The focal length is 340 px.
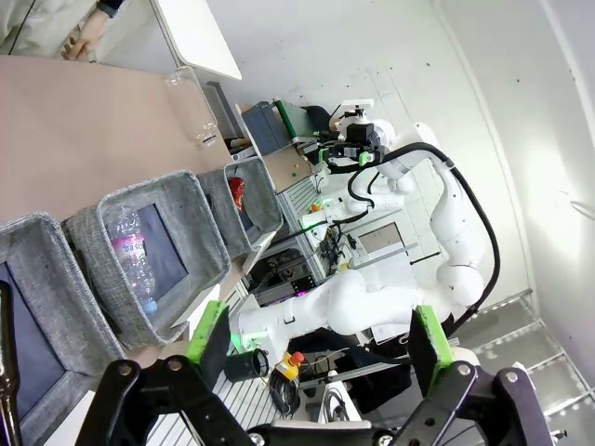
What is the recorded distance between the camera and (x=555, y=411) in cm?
181.3

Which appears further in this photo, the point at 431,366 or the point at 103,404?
the point at 431,366

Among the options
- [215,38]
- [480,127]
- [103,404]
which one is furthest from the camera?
[480,127]

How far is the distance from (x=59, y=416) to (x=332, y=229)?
209.1cm

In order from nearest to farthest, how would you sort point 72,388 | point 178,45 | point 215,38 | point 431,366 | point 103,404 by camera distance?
point 103,404 < point 431,366 < point 72,388 < point 178,45 < point 215,38

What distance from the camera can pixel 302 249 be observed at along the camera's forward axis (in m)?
2.05

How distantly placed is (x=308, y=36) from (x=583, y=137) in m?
2.54

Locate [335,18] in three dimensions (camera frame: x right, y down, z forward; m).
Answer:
(0.359, -2.006, 2.783)

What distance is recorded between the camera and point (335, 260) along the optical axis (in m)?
2.32

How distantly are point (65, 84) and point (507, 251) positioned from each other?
376.5 centimetres

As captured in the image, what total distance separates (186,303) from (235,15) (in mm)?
3219

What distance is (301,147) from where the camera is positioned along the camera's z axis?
2.38 metres

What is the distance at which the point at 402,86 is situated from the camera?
2.90 m

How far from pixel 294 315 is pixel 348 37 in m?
2.82

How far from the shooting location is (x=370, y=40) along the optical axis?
9.238ft

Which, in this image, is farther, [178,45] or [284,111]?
[284,111]

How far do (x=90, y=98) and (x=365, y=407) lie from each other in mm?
2862

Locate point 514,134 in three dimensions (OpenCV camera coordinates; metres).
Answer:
(1.983, -0.857, 2.558)

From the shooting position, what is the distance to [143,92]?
2.364ft

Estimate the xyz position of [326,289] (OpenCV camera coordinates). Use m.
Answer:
(0.085, 0.178, 0.967)

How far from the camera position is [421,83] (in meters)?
2.86

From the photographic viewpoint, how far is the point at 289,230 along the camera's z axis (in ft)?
6.66
